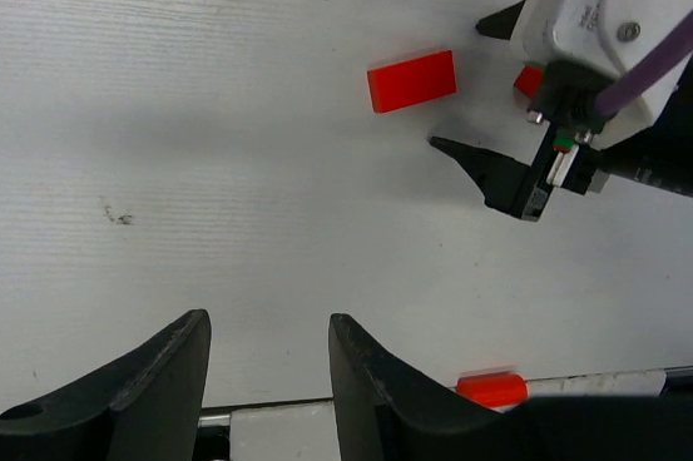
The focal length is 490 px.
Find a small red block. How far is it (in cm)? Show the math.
Location: (421, 79)
Edges: (407, 62), (418, 102)
Size in the image = √((418 - 407)² + (102 - 62)²) = 41 px
Actual size ≈ 2.4 cm
Distance from the camera = focal length · actual size / size in the image = 490 · 2.4 / 41 = 28.7 cm
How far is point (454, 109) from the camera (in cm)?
31.3
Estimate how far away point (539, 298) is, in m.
0.385
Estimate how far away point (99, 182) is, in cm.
27.7
